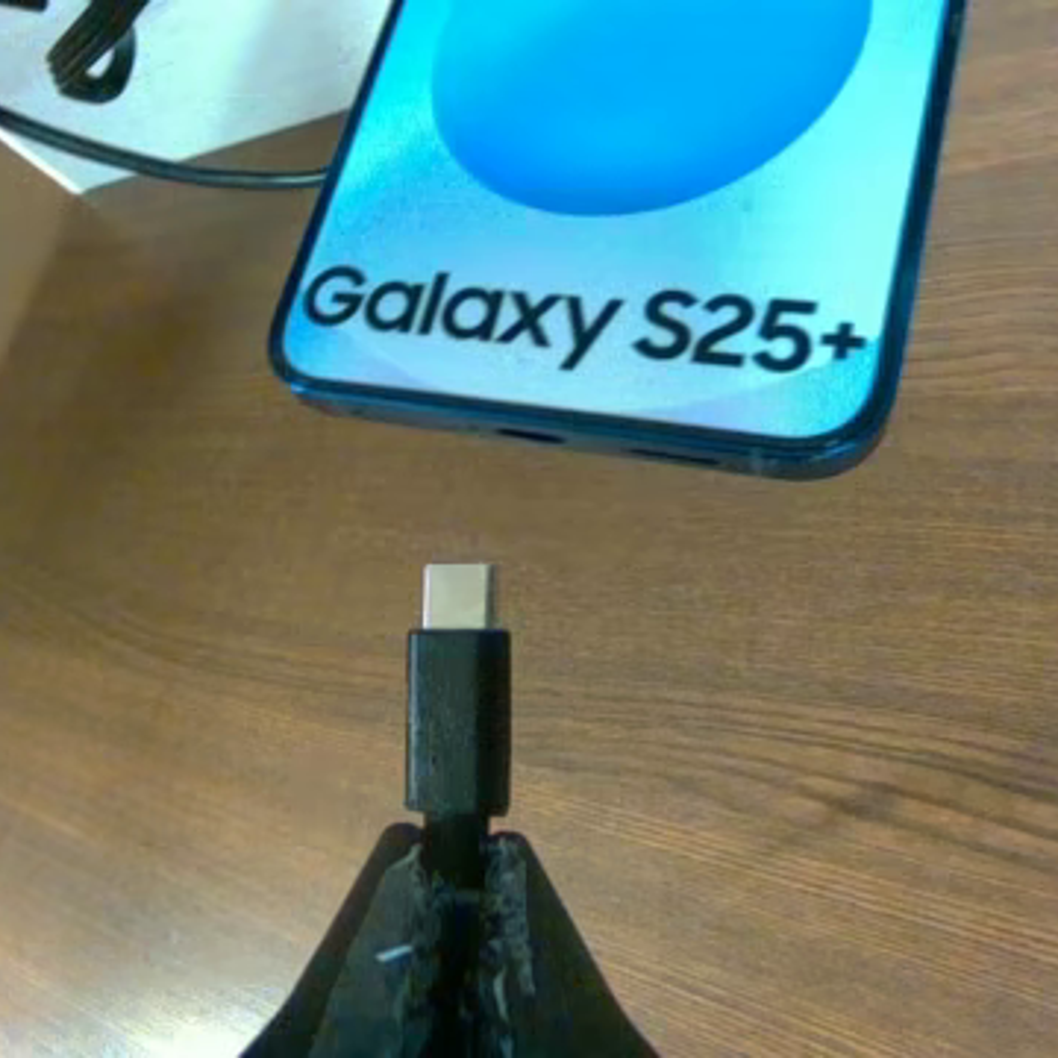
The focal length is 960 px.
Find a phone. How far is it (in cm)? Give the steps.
Location: (612, 254)
Edges: (335, 162), (920, 246)
Span in the image = √((920 − 335)² + (246 − 162)²) = 591 px
Actual span ≈ 7.4 cm
Depth = focal length × actual span ÷ span in the image = 960 × 7.4 ÷ 591 = 12.0 cm
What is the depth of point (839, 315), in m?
0.100
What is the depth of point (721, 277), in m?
0.106
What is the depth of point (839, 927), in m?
0.307
